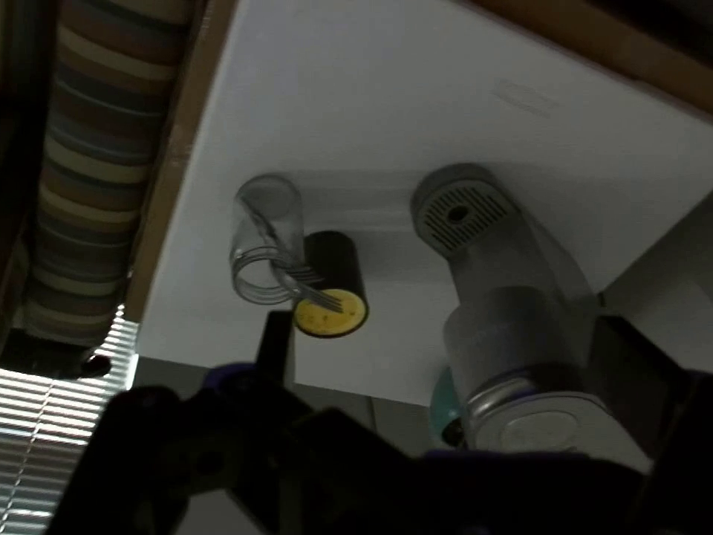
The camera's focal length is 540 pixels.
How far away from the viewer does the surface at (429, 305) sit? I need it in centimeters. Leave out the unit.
77.7
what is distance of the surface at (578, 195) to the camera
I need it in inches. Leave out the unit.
26.6
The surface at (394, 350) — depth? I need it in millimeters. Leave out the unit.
837
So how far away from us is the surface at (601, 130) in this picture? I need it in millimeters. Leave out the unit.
616
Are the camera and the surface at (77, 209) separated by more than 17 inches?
yep
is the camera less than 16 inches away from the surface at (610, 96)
nope
